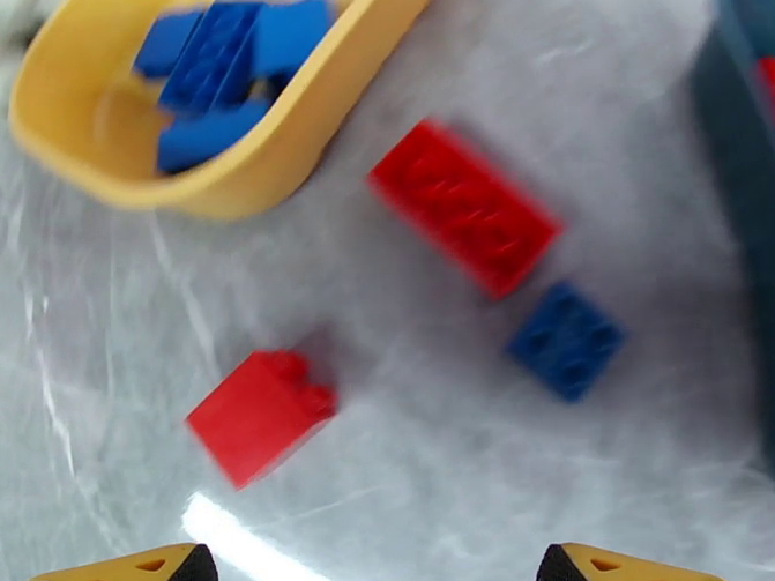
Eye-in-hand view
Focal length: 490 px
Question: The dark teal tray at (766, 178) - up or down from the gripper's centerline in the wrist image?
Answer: up

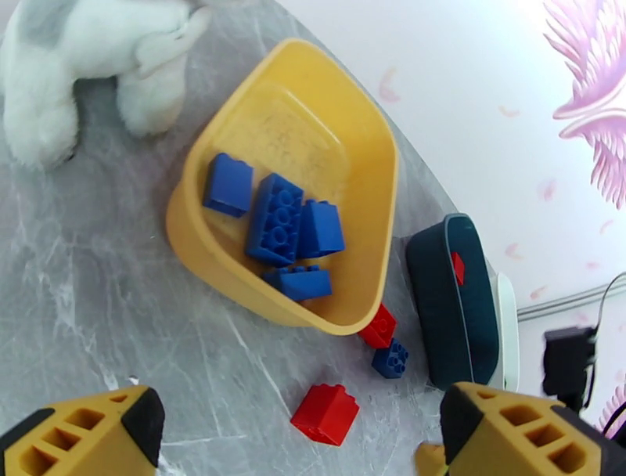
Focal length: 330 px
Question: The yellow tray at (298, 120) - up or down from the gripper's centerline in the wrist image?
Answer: up

